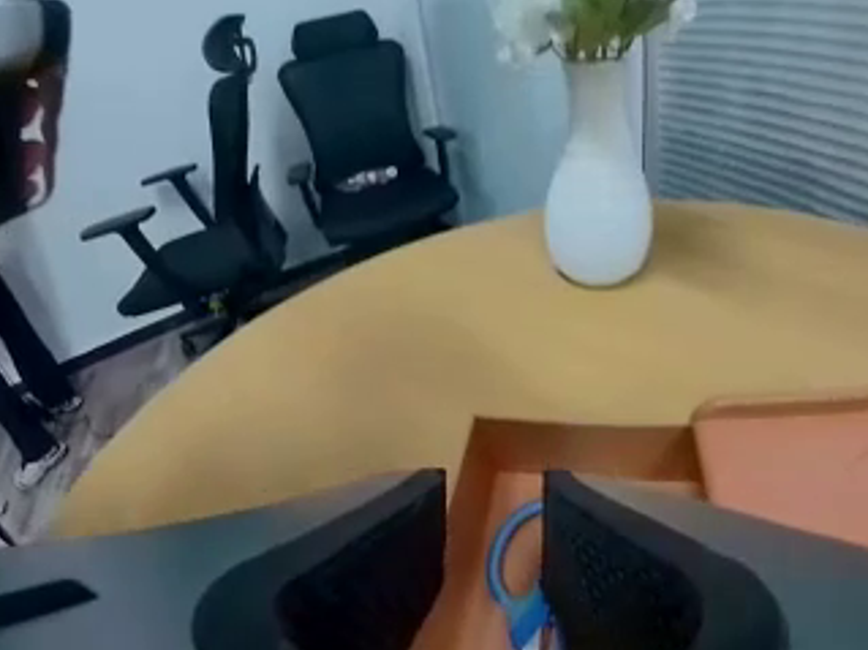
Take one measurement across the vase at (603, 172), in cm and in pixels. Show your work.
Actual size ~ 7.3 cm
Edges: (556, 172), (640, 172)
Size in pixels = 640 - 556 = 84 px
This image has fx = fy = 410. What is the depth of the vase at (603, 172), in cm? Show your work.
Depth = focal length * actual size / size in pixels = 410 * 7.3 / 84 = 35.6 cm
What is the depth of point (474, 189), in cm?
161.0
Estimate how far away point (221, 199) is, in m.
1.087
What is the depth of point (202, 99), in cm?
137.4
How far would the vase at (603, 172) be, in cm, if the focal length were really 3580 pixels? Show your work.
Depth = focal length * actual size / size in pixels = 3580 * 7.3 / 84 = 311.1 cm
